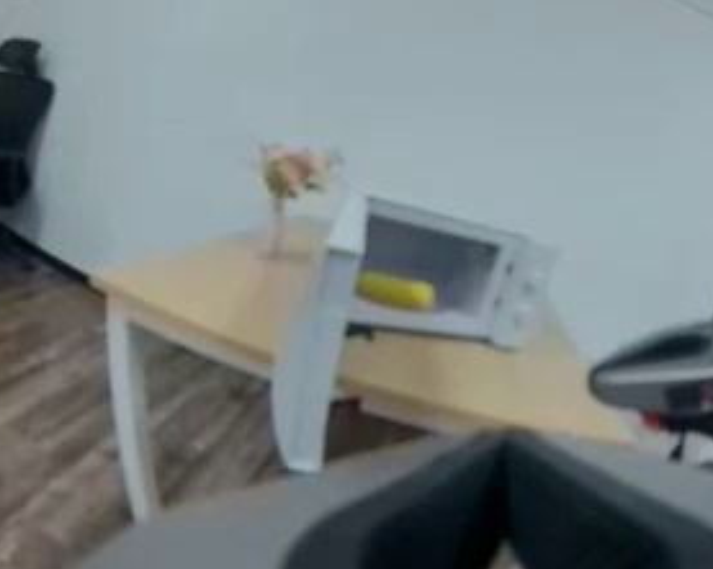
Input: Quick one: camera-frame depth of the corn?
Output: approx. 0.75 m
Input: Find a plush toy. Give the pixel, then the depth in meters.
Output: I don't see any plush toy in this image.
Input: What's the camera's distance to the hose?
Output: No hose in view, so I can't say.
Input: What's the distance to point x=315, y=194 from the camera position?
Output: approx. 1.60 m
